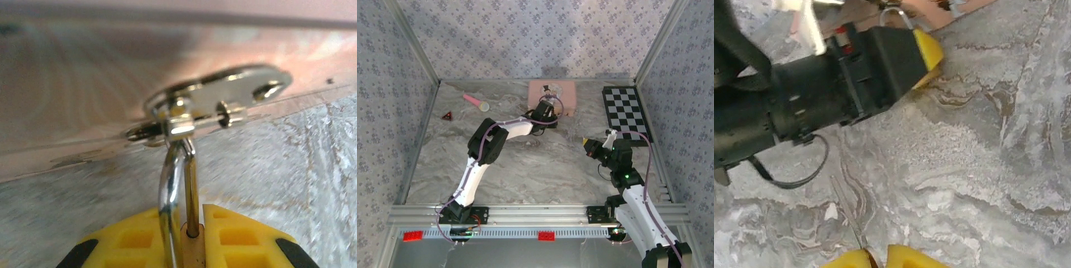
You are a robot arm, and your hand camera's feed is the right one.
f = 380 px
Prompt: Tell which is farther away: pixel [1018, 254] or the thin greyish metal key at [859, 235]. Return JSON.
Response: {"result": "thin greyish metal key at [859, 235]"}

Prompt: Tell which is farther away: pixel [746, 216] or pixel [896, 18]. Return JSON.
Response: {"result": "pixel [746, 216]"}

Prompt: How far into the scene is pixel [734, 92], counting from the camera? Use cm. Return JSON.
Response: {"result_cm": 21.7}

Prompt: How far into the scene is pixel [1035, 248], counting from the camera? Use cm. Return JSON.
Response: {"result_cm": 22.8}

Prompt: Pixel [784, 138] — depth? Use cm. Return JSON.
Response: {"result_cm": 23.8}

